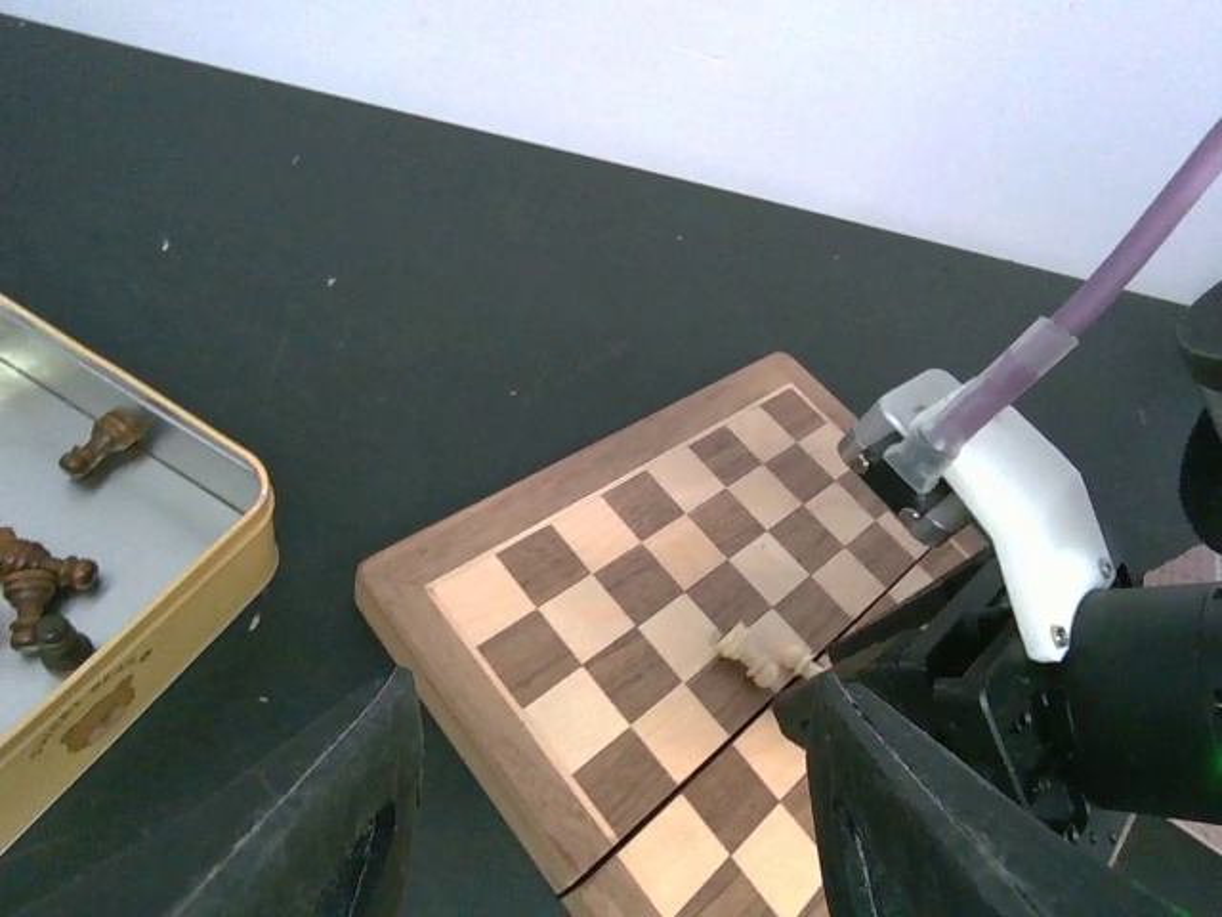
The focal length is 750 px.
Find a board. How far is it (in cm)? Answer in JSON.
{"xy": [558, 612], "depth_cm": 31.0}
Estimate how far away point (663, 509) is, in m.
0.36
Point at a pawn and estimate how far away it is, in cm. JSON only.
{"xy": [121, 428], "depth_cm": 30.6}
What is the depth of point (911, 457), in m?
0.19
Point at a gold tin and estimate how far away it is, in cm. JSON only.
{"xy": [172, 516], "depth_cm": 30.9}
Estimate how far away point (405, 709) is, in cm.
9.0
